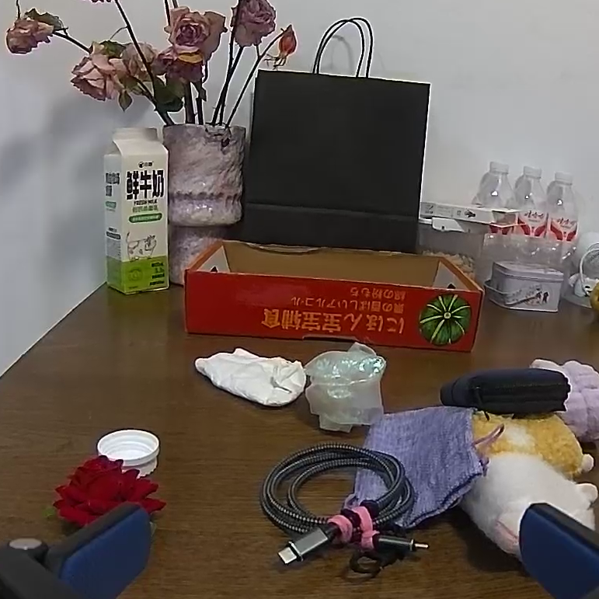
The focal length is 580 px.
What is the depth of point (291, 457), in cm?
37.0
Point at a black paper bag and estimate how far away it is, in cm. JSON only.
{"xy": [336, 159], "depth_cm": 80.0}
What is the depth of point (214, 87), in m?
0.840
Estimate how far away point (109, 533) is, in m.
0.114
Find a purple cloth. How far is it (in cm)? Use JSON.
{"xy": [429, 466], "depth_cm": 34.7}
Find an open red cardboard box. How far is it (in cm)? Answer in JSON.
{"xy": [332, 307], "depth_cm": 62.1}
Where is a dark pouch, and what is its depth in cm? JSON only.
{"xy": [506, 388], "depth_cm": 35.3}
